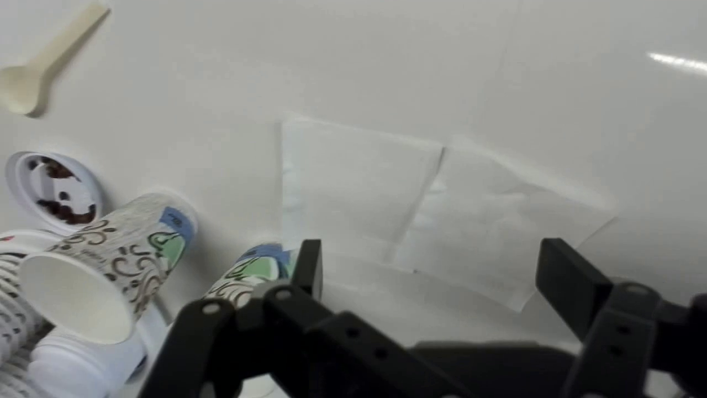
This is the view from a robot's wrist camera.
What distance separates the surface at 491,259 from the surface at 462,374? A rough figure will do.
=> approximately 27 centimetres
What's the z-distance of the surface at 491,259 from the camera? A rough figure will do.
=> approximately 34 centimetres
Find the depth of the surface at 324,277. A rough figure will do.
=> approximately 39 centimetres
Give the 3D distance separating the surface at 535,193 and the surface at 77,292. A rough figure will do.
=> approximately 35 centimetres
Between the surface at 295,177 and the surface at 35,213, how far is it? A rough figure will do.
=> approximately 28 centimetres
